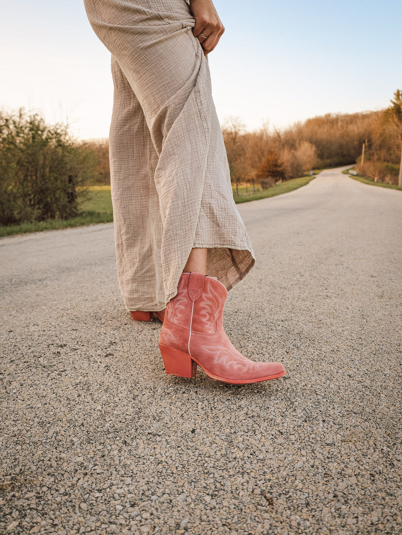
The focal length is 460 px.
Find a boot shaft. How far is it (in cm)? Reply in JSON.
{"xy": [197, 304], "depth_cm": 100.4}
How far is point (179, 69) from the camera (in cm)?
102.1
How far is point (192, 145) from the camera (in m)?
1.011
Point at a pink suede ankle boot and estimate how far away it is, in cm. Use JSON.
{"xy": [206, 336], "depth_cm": 99.5}
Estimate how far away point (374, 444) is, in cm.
80.1
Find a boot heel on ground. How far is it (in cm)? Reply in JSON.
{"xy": [178, 362], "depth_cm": 99.6}
